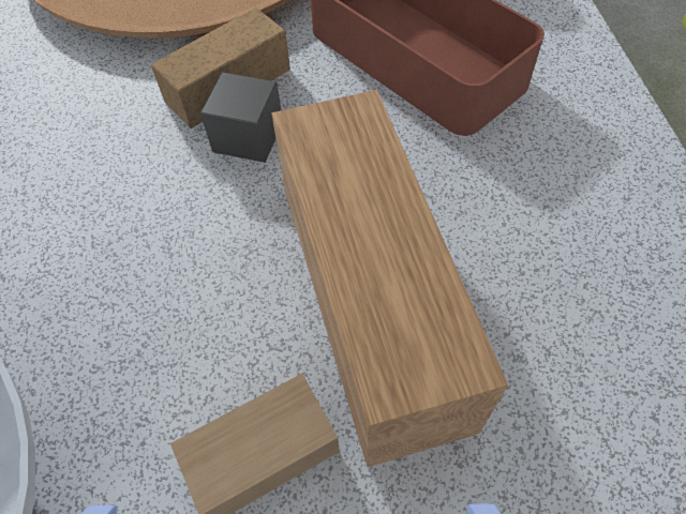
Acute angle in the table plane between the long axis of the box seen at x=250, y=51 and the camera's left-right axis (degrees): 41 degrees
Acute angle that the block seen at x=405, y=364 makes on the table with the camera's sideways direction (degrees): 74 degrees
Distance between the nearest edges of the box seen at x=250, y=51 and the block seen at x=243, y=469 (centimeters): 19.7 centimeters
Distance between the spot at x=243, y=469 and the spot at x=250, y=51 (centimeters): 25.9 centimeters
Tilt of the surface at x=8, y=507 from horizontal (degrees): 40 degrees
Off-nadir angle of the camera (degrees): 31 degrees
